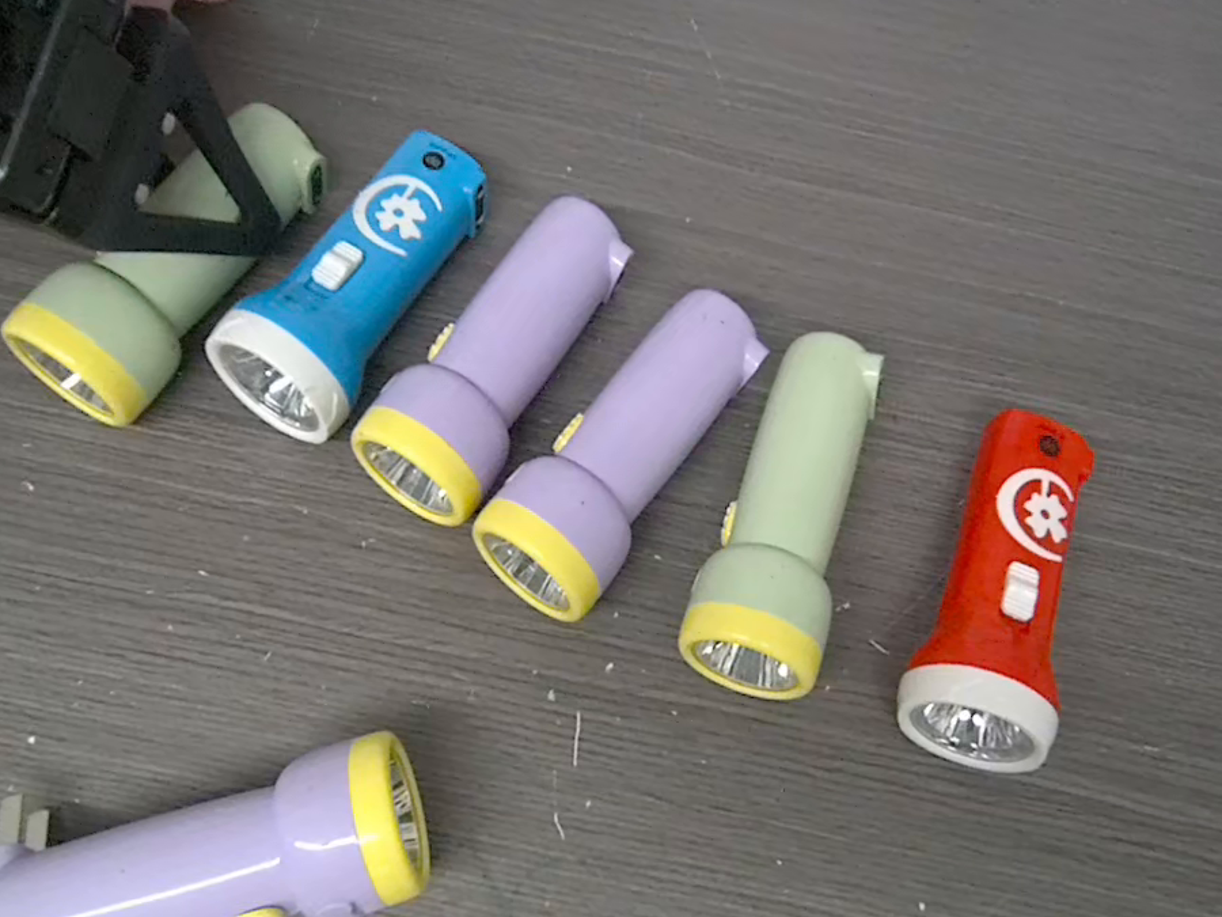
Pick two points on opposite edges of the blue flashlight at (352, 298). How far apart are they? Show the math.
True size ≈ 11.6 cm
Edge pixels: (246, 405), (481, 170)
Size in pixels = √((481 − 246)² + (405 − 170)²) = 332 px
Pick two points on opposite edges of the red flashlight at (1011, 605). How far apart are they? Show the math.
True size ≈ 11.6 cm
Edge pixels: (958, 764), (1071, 429)
Size in pixels = √((1071 − 958)² + (764 − 429)²) = 354 px
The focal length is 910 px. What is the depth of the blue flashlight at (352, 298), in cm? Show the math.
Distance from the camera = focal length × true size ÷ size in pixels = 910 × 11.6 ÷ 332 = 31.8 cm
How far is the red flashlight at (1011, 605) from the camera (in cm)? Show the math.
Distance from the camera = focal length × true size ÷ size in pixels = 910 × 11.6 ÷ 354 = 29.8 cm
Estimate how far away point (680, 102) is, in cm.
39.7
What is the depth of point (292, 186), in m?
0.332
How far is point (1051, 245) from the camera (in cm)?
38.4
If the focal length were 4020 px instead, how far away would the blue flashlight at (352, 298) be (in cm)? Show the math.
Distance from the camera = focal length × true size ÷ size in pixels = 4020 × 11.6 ÷ 332 = 140.5 cm
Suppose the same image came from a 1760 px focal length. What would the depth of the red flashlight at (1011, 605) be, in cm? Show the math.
Distance from the camera = focal length × true size ÷ size in pixels = 1760 × 11.6 ÷ 354 = 57.7 cm
